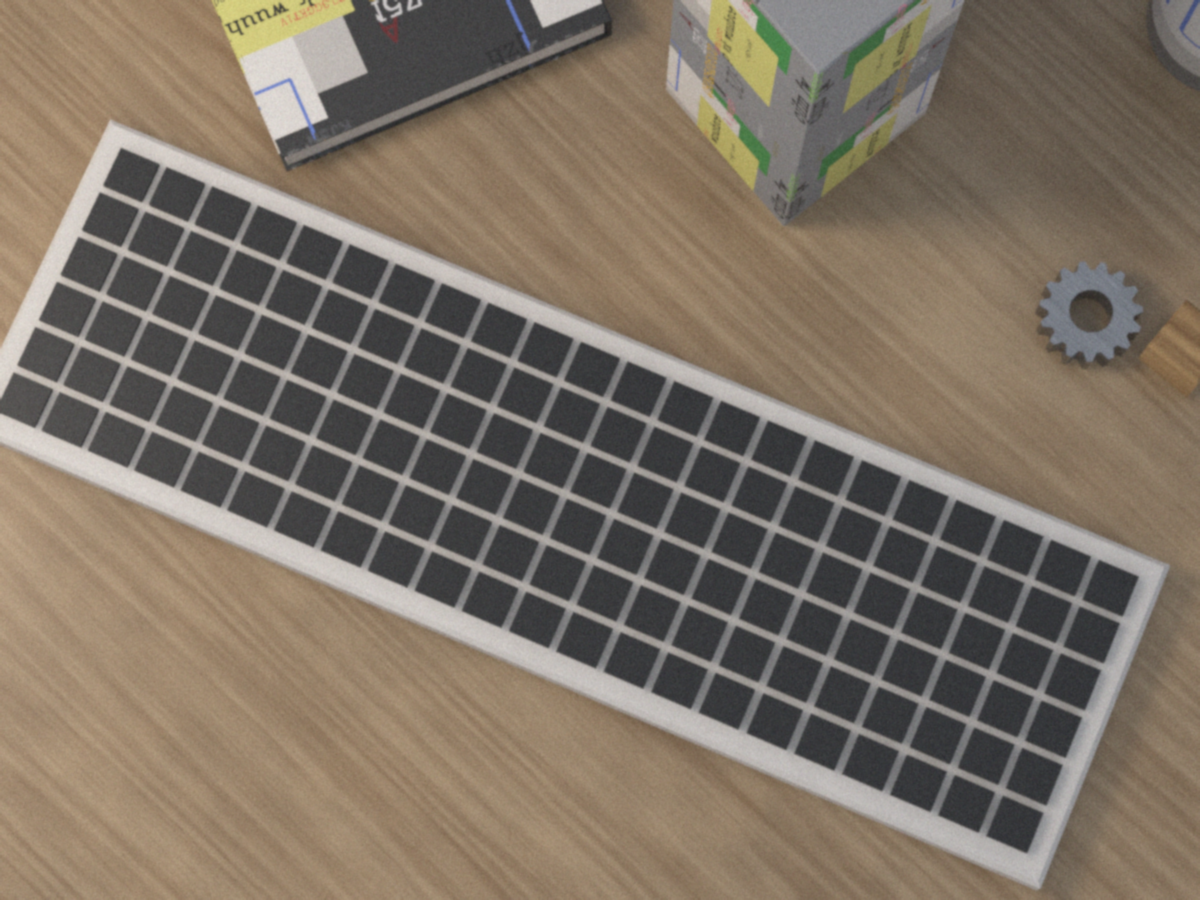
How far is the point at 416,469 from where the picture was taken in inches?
48.31

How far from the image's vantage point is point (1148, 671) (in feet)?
4.04

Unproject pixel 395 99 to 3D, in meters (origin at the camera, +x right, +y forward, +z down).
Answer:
(-0.078, 1.253, -0.133)

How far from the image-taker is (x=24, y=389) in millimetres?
1232

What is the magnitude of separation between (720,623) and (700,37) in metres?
0.21

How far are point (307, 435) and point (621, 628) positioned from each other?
13.8cm

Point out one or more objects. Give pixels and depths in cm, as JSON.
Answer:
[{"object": "keyboard", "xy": [575, 503], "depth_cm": 122.5}]

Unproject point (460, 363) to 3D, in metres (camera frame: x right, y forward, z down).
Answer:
(-0.052, 1.235, -0.032)

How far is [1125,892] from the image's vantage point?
121.5 cm

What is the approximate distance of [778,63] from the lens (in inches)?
43.69

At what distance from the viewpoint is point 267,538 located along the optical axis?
1.23 metres

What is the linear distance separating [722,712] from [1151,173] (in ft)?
0.88

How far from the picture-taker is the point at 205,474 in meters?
1.23

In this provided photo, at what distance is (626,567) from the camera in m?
1.22

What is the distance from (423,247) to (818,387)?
0.525 ft
